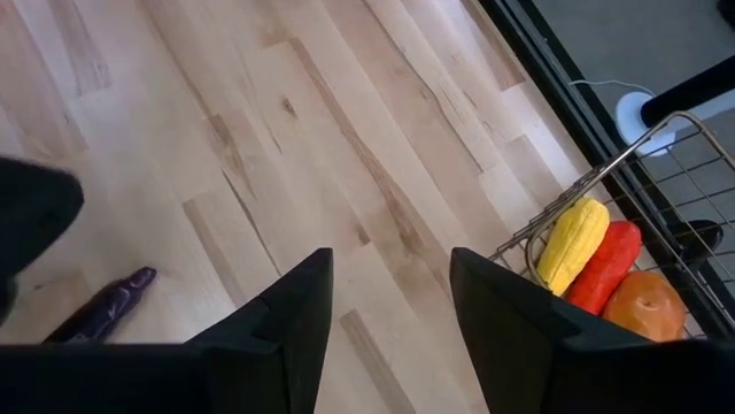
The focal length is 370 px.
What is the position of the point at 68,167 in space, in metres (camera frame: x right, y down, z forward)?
(-0.250, -0.032, 0.311)

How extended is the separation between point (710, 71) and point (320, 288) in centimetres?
177.7

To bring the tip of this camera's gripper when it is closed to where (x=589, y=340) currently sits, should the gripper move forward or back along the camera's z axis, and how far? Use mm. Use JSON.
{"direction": "back", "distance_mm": 52}

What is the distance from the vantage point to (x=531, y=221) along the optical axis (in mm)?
390

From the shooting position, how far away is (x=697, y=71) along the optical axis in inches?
68.97

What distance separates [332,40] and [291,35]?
0.043 m

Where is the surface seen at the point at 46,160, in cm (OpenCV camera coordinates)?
(-26.7, -3.7, 30.9)

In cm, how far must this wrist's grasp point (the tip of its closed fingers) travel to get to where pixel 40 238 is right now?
18.6

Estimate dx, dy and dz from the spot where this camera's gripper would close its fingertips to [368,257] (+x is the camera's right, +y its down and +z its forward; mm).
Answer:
(-9, 29, 237)

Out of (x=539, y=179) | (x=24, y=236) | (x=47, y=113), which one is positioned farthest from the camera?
(x=539, y=179)

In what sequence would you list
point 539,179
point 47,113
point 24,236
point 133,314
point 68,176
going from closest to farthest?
1. point 24,236
2. point 68,176
3. point 133,314
4. point 47,113
5. point 539,179

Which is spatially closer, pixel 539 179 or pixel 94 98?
pixel 94 98

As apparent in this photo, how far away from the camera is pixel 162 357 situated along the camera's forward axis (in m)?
0.035

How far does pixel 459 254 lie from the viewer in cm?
10.3

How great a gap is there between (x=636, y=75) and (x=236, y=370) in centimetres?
210.8

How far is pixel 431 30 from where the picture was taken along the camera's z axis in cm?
42.9

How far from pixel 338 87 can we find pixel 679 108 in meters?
1.592

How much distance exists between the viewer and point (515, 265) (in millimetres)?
374

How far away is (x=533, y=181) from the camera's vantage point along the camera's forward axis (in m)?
0.406

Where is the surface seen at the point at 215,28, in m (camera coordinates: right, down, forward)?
(-0.151, -0.177, 0.372)

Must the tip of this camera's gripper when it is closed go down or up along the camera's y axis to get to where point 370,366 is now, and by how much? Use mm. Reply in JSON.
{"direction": "down", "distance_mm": 120}

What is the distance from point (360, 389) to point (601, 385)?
299mm

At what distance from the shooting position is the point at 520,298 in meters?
0.074

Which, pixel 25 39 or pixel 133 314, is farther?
pixel 25 39

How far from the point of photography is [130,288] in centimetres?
28.2

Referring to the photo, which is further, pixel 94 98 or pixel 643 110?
pixel 643 110

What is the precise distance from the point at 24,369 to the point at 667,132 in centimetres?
198.4
